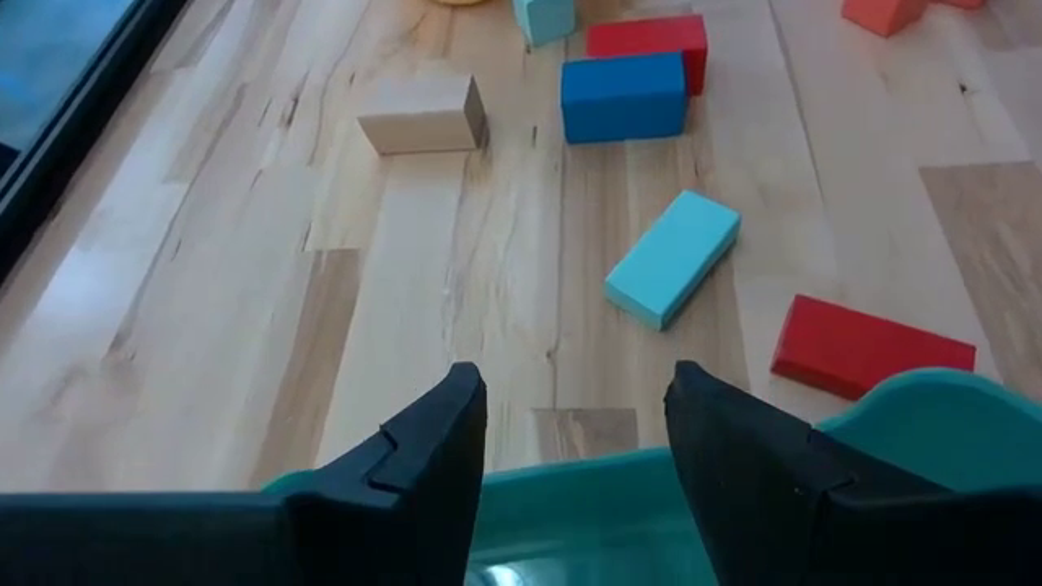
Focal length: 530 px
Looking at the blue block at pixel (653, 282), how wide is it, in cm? It measures about 3.1 centimeters.
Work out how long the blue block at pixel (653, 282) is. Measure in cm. It's 6.3 centimeters long.
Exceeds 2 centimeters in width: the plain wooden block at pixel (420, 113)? Yes
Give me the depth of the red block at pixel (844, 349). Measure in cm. 18.9 centimeters or so.
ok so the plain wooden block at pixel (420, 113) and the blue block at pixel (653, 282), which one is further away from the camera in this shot It's the plain wooden block.
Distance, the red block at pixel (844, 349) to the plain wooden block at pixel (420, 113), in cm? Somewhere around 22.1 centimeters.
